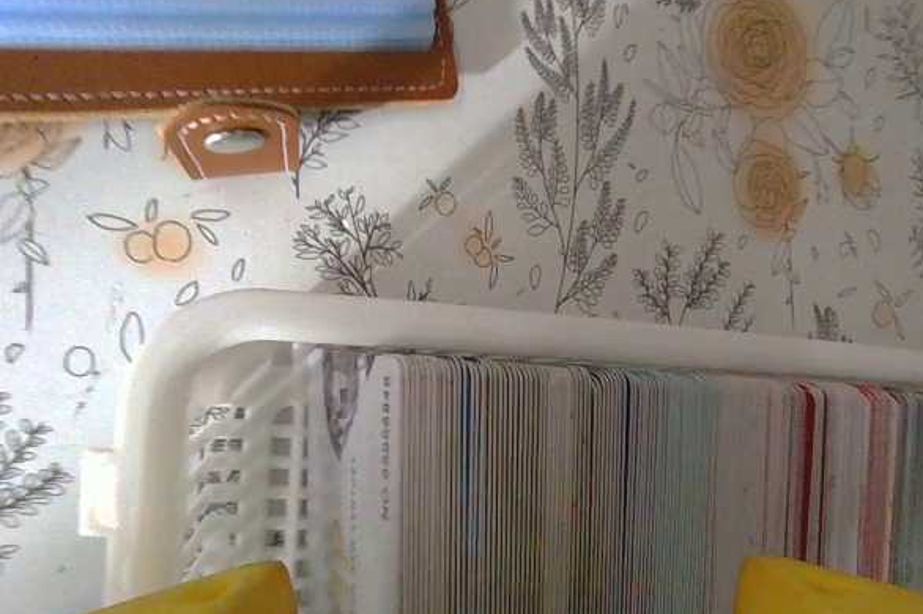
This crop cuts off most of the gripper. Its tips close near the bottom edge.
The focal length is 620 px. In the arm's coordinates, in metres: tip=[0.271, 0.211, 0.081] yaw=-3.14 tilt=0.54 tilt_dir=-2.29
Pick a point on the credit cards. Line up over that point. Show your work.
Credit cards: pixel (630, 529)
Going straight down, the gripper lands at: (488, 561)
Offset right in the picture ≈ 0.028 m
Offset up in the picture ≈ 0.002 m
Picture right, in the arm's axes = (cos(yaw), sin(yaw)) = (cos(-3.14), sin(-3.14)) = (-1.000, -0.002)
Picture up, in the arm's axes = (-sin(yaw), cos(yaw)) = (0.002, -1.000)
Move = offset right × picture right + offset up × picture up = 0.028 × (-1.000, -0.002) + 0.002 × (0.002, -1.000) = (-0.028, -0.002) m
Target = tip + move = (0.271, 0.211) + (-0.028, -0.002) = (0.243, 0.209) m
Length of the move = √((-0.028)² + (-0.002)²) = 0.028 m
Already lined up (within 0.02 m)? 0.028 ≥ 0.02, so no
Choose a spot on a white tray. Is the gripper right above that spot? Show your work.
White tray: pixel (474, 318)
Going straight down, the gripper lands at: (488, 561)
Offset right in the picture ≈ 0.003 m
Offset up in the picture ≈ 0.042 m
Picture right, in the arm's axes = (cos(yaw), sin(yaw)) = (cos(-3.14), sin(-3.14)) = (-1.000, -0.002)
Picture up, in the arm's axes = (-sin(yaw), cos(yaw)) = (0.002, -1.000)
Move = offset right × picture right + offset up × picture up = 0.003 × (-1.000, -0.002) + 0.042 × (0.002, -1.000) = (-0.003, -0.042) m
Target = tip + move = (0.271, 0.211) + (-0.003, -0.042) = (0.268, 0.169) m
Length of the move = √((-0.003)² + (-0.042)²) = 0.042 m
Lined up (within 0.02 m)? 0.042 ≥ 0.02, so no
